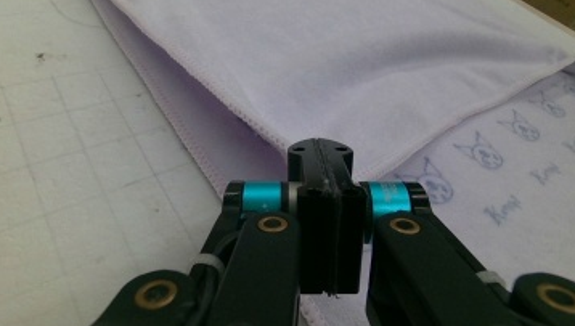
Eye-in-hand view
How far away does the spot at pixel <243, 31> sit from the point where this was shot? In cm, please. Return JSON.
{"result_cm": 21.8}
Is the spot at pixel <566, 183> nearer the camera than the spot at pixel <143, 219> is? Return JSON.
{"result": false}
Is the distance from the camera to the spot at pixel <122, 219> greater than the distance to the spot at pixel <310, 89>? Return JSON.
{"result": false}
